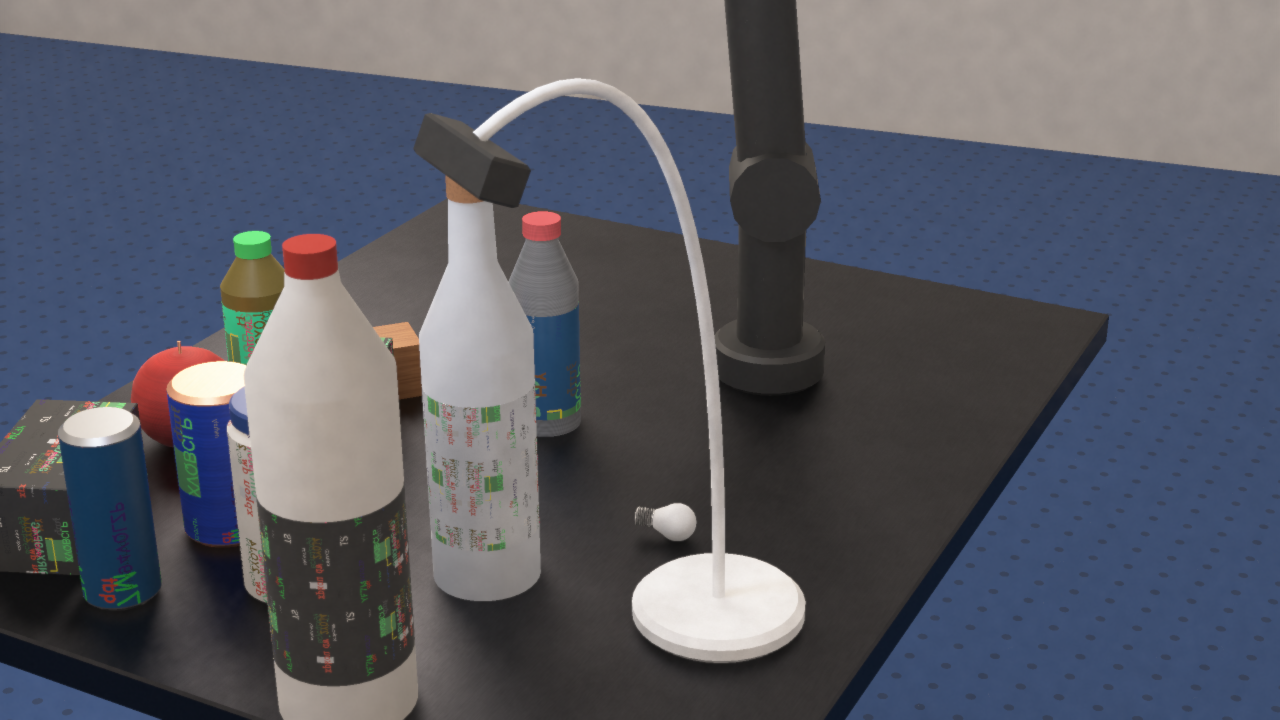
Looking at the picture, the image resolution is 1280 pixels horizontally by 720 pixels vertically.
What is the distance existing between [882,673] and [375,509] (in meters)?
1.350

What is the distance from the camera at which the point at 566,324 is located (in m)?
1.462

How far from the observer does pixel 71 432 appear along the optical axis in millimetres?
1220

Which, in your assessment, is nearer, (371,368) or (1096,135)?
(371,368)

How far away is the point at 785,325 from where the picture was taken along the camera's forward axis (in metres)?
1.554

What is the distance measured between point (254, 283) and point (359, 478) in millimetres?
496

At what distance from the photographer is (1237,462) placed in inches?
110.47

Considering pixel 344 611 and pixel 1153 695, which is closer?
pixel 344 611

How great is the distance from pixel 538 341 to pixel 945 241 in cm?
226.7

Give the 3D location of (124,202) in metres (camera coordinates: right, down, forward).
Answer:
(-1.064, -0.325, 3.825)

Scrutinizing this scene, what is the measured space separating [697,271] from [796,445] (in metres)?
0.379

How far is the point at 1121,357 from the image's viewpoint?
10.299 feet

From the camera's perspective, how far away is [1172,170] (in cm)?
397.4

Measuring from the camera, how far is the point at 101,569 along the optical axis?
1.251 m

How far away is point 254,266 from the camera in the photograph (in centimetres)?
152.3

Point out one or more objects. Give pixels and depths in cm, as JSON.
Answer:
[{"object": "bulb", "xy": [668, 520], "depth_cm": 133.6}]

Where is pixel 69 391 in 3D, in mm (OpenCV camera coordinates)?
(-935, 52, 3038)
